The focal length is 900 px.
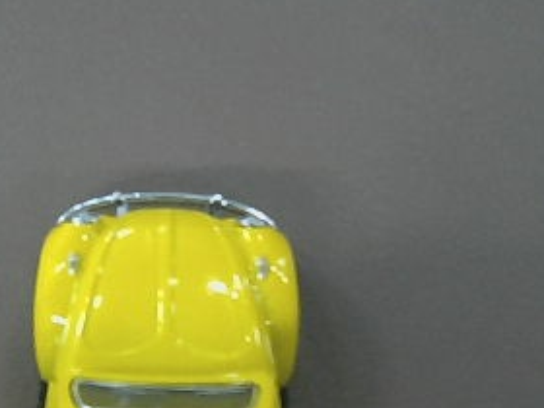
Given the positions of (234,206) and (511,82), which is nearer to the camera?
(234,206)

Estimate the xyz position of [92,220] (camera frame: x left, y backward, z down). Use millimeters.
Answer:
(33, -164, 3)

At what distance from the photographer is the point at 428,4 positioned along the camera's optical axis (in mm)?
214

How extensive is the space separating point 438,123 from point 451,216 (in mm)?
21

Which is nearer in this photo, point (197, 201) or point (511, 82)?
point (197, 201)

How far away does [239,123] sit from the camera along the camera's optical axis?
19.9cm

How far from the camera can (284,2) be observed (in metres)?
0.21

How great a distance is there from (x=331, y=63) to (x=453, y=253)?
0.05m

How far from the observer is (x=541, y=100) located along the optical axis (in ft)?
0.69

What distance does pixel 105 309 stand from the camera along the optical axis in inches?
5.85

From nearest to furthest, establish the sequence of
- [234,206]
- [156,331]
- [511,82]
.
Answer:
[156,331] < [234,206] < [511,82]

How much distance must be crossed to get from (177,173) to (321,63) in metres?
0.04

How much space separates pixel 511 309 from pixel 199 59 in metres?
0.09

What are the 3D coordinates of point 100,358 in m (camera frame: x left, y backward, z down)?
(0.028, -0.145, 0.025)

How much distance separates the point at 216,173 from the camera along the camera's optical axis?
0.638 feet

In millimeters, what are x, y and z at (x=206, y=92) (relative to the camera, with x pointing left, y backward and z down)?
(14, -200, -25)

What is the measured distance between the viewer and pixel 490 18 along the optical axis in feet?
0.70

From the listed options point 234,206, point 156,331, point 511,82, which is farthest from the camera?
point 511,82

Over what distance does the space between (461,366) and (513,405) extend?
12mm

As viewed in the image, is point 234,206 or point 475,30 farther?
point 475,30

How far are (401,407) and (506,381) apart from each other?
22 millimetres

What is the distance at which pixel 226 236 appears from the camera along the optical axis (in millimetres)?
159

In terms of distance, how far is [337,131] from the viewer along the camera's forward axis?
20.1cm
